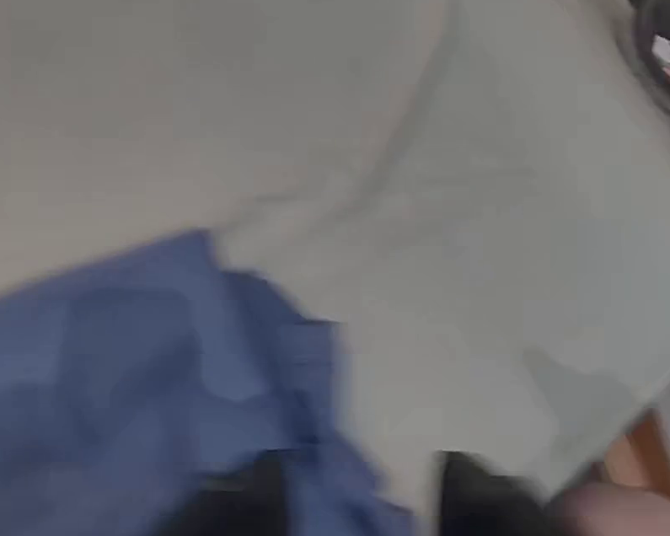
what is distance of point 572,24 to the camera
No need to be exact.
19in, roughly.
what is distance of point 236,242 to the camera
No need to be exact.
10in, roughly.
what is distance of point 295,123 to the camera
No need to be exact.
11in, roughly.
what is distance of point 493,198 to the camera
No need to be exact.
13in, roughly.
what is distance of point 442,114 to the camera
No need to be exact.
13in, roughly.
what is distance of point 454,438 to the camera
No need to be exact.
10in, roughly.
